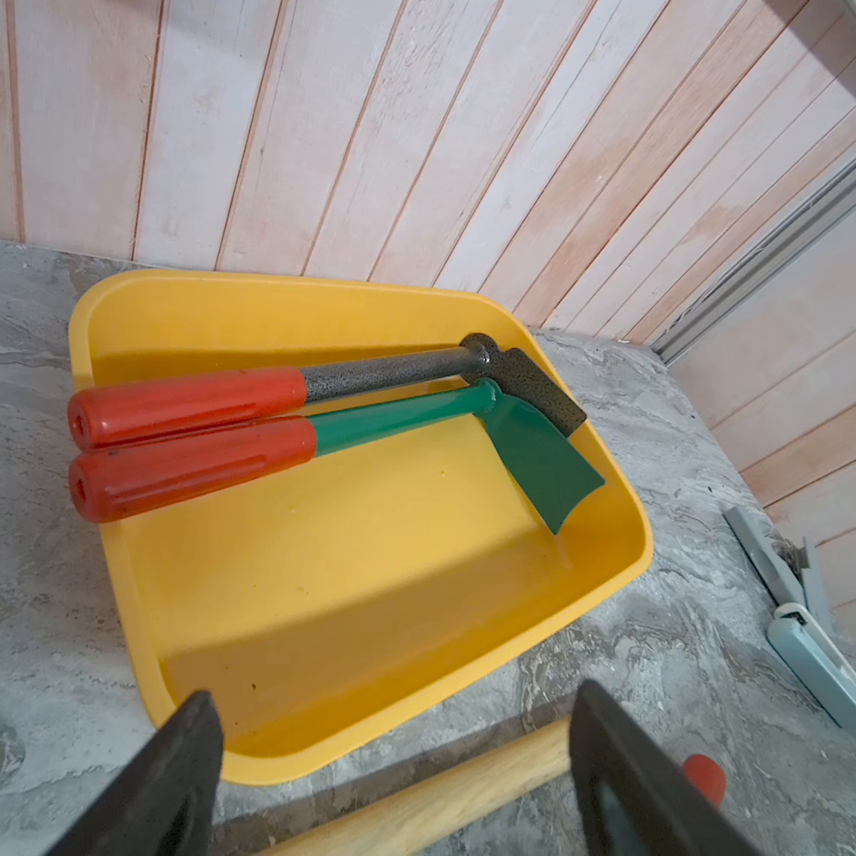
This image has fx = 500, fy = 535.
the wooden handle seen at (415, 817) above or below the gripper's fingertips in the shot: Below.
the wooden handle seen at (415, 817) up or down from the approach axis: Down.
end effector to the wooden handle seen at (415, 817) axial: 2.8in.
